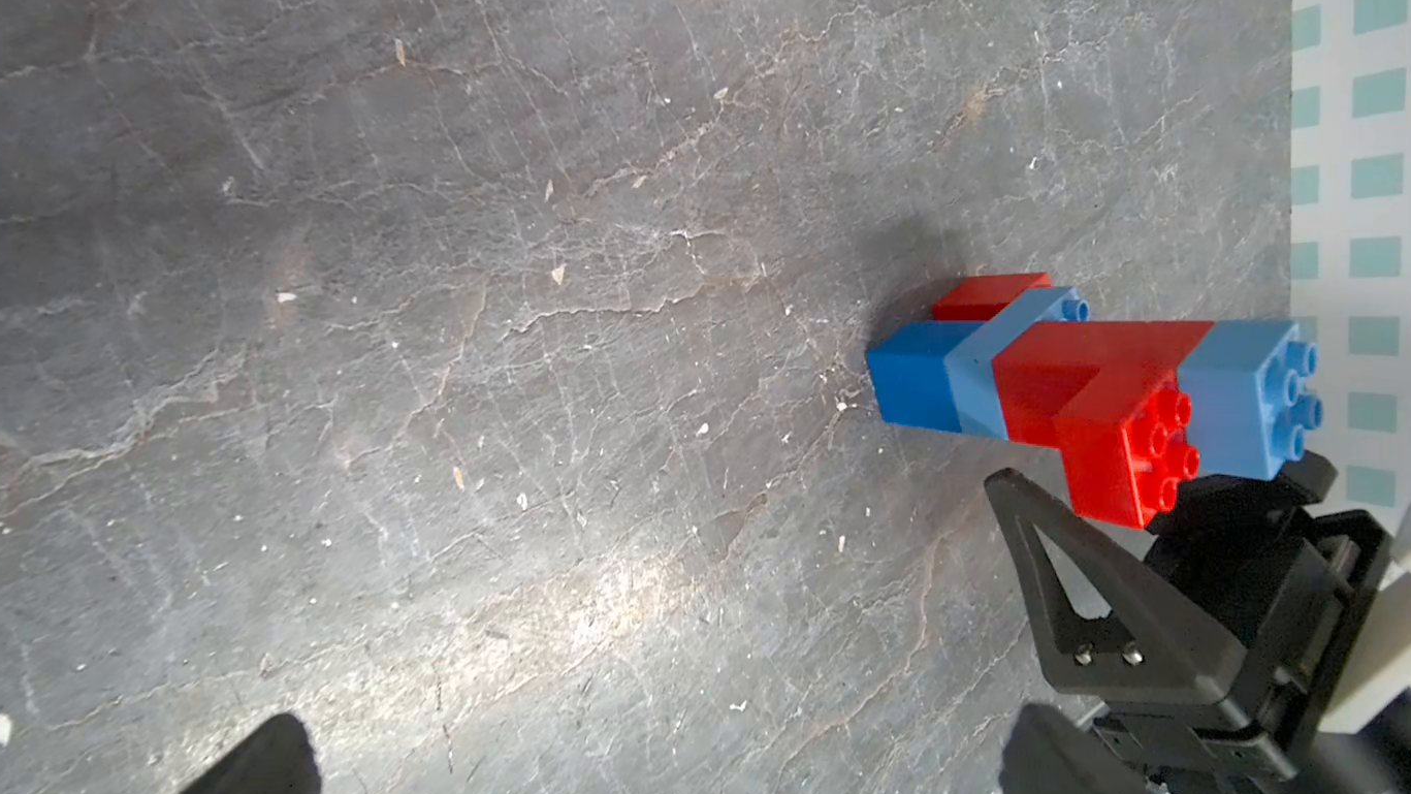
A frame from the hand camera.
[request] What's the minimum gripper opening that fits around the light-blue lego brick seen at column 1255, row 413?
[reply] Roughly 1.4 inches
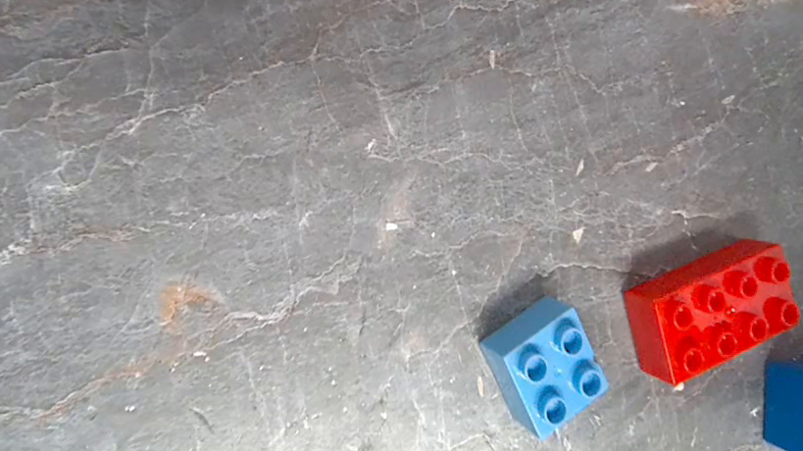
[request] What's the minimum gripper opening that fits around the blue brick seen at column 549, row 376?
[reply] Roughly 1.4 inches
